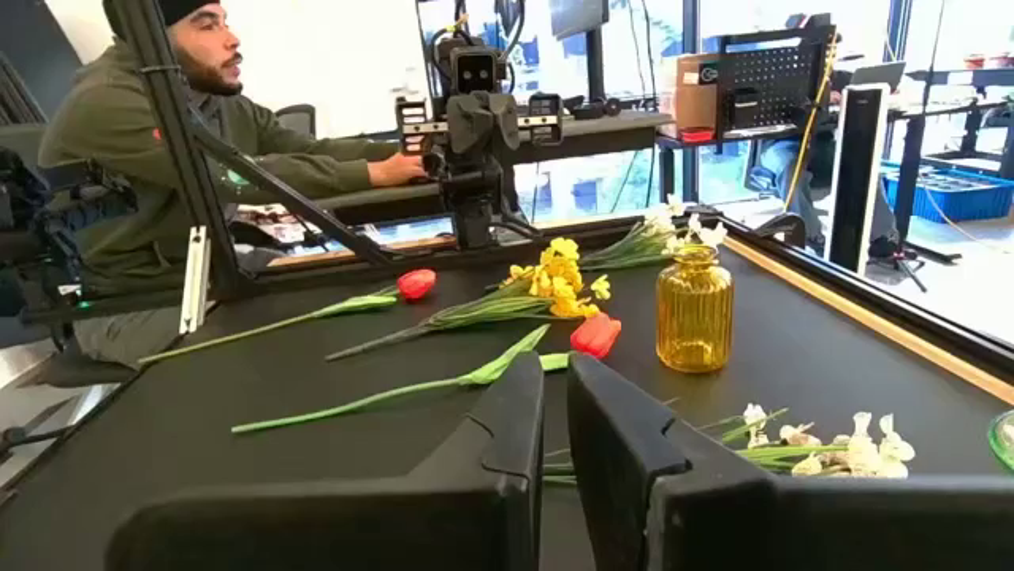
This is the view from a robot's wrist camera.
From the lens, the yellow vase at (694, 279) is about 41 cm away.
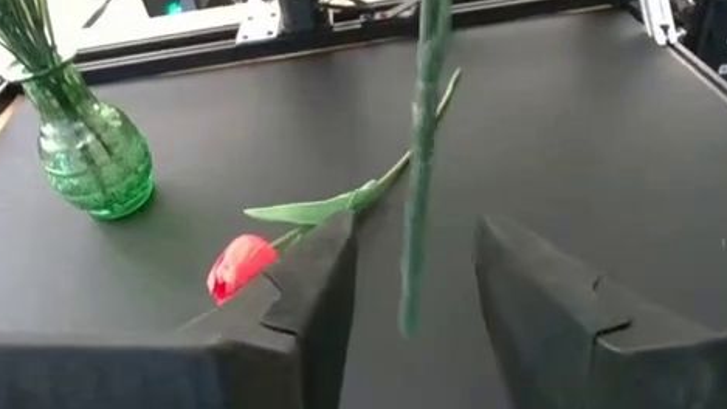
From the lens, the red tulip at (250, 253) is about 32 cm away.
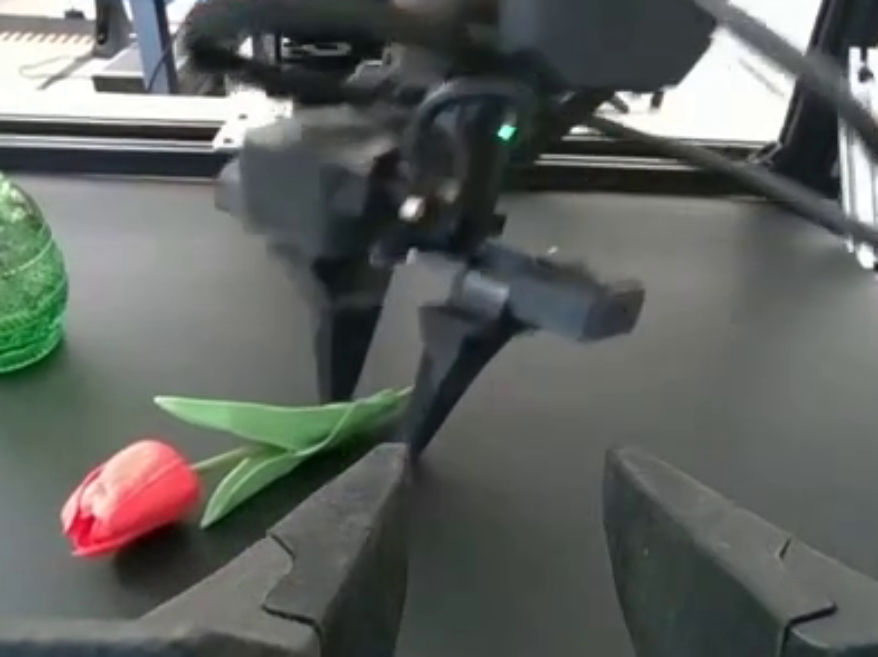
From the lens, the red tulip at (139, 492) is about 25 cm away.
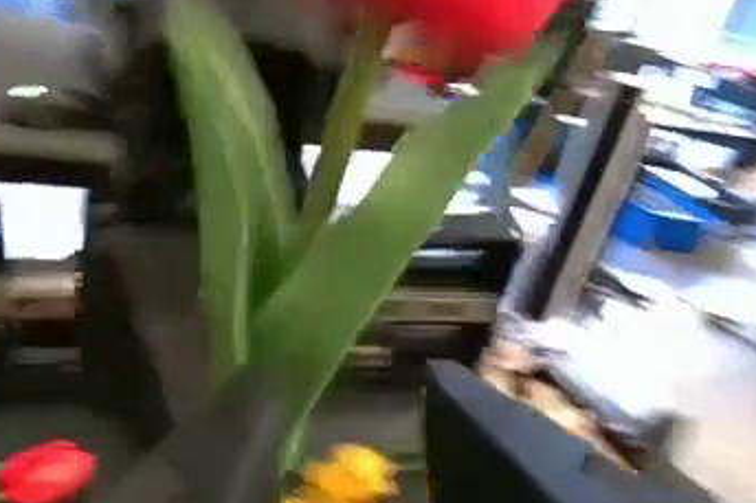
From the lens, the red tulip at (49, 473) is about 42 cm away.
